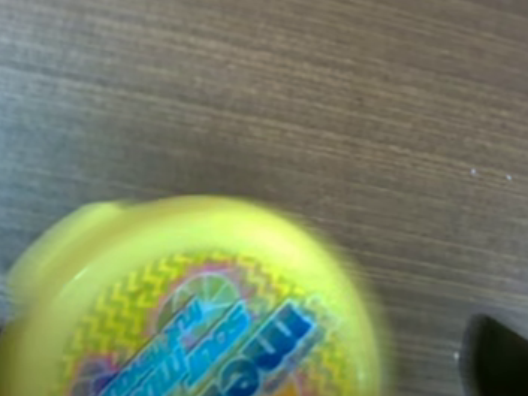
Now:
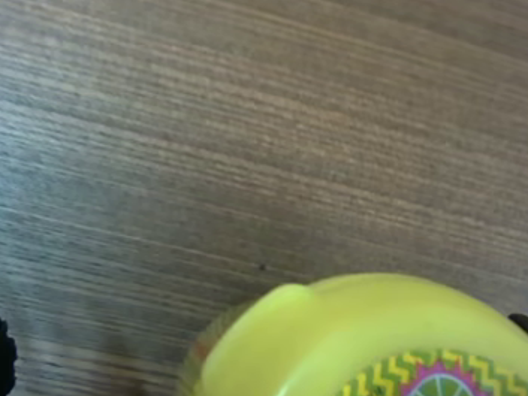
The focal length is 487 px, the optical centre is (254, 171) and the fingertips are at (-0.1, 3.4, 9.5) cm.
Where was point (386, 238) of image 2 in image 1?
[315, 167]
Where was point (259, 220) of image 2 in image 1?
[192, 156]
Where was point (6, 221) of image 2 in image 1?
out of view
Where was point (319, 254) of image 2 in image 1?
[250, 185]
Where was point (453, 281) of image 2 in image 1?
[380, 204]
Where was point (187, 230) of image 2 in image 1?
[124, 168]
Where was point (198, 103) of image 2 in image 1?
[131, 50]
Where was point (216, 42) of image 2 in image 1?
out of view
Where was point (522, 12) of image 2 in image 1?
out of view
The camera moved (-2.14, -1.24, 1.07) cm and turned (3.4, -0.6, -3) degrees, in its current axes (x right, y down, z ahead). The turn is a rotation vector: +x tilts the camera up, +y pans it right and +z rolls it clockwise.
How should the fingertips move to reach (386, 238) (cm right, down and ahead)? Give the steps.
Same point in image 1: (315, 167)
Lens distortion: small
Corrected for the turn = (315, 167) rotated by (-3.4, 0.6, 3) degrees = (320, 199)
Disparity in x = 320 - 386 = -66 px
Pixels from centre = 320 - 254 = 66 px
Depth = (focal length * move right - pixels from centre * move ahead) / disparity = (487 * (-2.14) - 66 * 1.07) / (-66) = (-1042.18 - 70.62) / (-66) = -1112.8 / (-66) = 16.9 cm
Right of the camera = (x - centre x) * depth / focal length = (386 - 254) * 16.9 / 487 = 4.6 cm
Down from the camera = (y - centre y) * depth / focal length = (238 - 171) * 16.9 / 487 = 2.3 cm
Offset = (right, down, depth) - fingertips = (4.6, 2.3, 16.9) - (-0.1, 3.4, 9.5) = (4.7, -1.1, 7.4) cm
Would the fingertips close on that exact spot? no
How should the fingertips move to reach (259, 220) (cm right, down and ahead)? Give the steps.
Same point in image 1: (192, 156)
Lens distortion: small
Corrected for the turn = (192, 156) rotated by (-3.4, 0.6, 3) degrees = (197, 182)
Disparity in x = 197 - 259 = -62 px
Pixels from centre = 197 - 254 = -57 px
Depth = (focal length * move right - pixels from centre * move ahead) / disparity = (487 * (-2.14) - (-57) * 1.07) / (-62) = (-1042.18 - (-60.99)) / (-62) = -981.19 / (-62) = 15.8 cm
Right of the camera = (x - centre x) * depth / focal length = (259 - 254) * 15.8 / 487 = 0.2 cm
Down from the camera = (y - centre y) * depth / focal length = (220 - 171) * 15.8 / 487 = 1.6 cm
Offset = (right, down, depth) - fingertips = (0.2, 1.6, 15.8) - (-0.1, 3.4, 9.5) = (0.3, -1.8, 6.3) cm
Would the fingertips close on that exact spot? no
